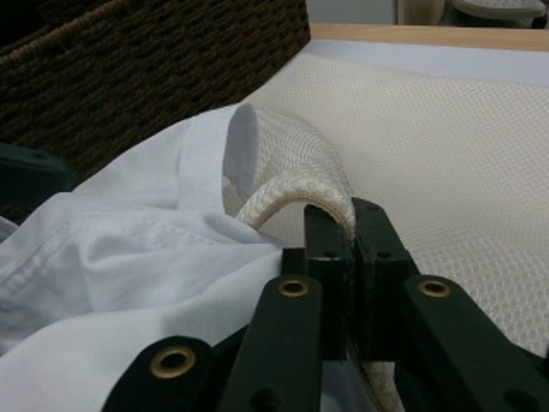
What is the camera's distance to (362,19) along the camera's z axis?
4.339 feet

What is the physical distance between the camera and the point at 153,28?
269mm

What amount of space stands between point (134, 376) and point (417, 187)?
21.1 centimetres

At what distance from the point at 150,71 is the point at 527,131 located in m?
0.268

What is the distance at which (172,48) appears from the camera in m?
0.286

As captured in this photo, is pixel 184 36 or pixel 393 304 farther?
pixel 184 36

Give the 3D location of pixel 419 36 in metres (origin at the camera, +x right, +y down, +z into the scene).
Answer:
(0.156, -0.182, 0.387)

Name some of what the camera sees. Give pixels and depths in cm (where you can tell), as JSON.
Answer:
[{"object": "shirt", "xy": [119, 249], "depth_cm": 12.2}, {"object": "mesh bag", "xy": [289, 182]}]

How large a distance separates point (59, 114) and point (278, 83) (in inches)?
7.79

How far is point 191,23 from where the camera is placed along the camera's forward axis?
29.1cm

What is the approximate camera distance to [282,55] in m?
0.387

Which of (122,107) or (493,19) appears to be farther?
(493,19)

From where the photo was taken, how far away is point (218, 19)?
12.22 inches

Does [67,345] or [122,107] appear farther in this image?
[122,107]

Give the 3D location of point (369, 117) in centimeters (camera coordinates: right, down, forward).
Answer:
(7.7, -7.1, 29.4)

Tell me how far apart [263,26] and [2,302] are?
0.308m

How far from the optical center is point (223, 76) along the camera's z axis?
1.091ft

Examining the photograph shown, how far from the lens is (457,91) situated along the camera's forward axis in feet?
0.916
